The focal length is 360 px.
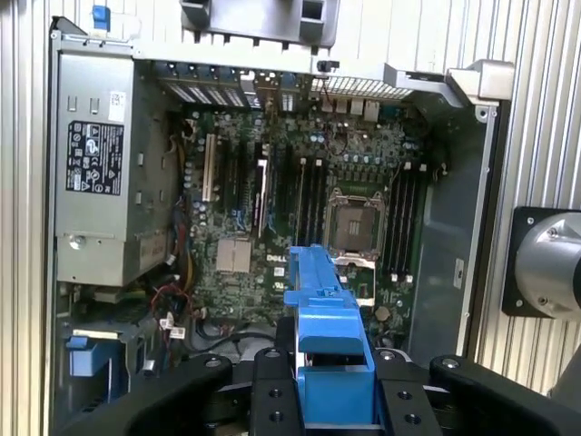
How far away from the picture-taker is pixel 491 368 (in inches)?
21.13

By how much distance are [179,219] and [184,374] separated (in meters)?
0.33

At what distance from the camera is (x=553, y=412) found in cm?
8.8

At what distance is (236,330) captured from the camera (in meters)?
0.51

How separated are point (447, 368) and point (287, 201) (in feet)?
1.25

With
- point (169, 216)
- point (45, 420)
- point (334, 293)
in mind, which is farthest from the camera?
point (169, 216)

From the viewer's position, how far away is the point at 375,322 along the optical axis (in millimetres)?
502

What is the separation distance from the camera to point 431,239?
46.4 cm

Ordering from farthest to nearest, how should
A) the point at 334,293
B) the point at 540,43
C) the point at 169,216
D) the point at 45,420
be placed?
the point at 540,43 → the point at 169,216 → the point at 45,420 → the point at 334,293

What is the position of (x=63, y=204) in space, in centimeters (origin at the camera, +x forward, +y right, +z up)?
(33.3, -21.2, 1.7)

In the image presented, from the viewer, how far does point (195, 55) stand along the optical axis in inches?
12.40

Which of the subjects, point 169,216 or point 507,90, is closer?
point 507,90

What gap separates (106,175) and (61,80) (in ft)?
0.30

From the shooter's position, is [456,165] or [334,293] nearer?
[334,293]

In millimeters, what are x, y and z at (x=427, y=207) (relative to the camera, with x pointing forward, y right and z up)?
(485, 185, 21)

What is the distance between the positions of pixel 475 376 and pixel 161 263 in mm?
417

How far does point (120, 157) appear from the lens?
329 millimetres

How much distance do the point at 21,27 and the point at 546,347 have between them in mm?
870

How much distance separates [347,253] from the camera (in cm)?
48.7

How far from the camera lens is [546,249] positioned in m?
0.48

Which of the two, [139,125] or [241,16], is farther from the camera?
[241,16]

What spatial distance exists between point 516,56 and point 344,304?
52.5 centimetres

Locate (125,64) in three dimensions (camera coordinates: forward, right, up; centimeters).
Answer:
(31.9, -14.7, 14.2)
